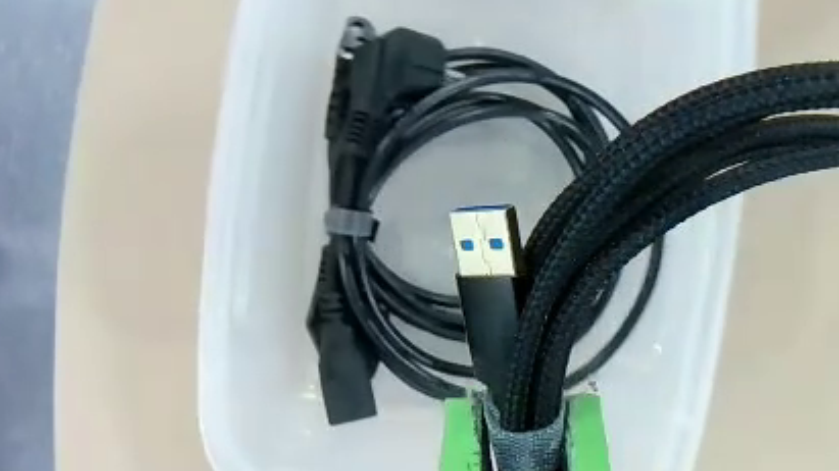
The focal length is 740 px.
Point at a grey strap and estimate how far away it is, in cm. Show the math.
Location: (341, 221)
Endpoints: (325, 220), (375, 225)
Size in pixels = sqrt((375 - 325)**2 + (225 - 220)**2) = 50 px
Actual size ~ 2.3 cm
Distance from the camera = focal length * actual size / size in pixels = 740 * 2.3 / 50 = 34.0 cm
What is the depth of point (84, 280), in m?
0.354
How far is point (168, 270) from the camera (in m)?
0.365
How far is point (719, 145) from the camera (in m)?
0.129
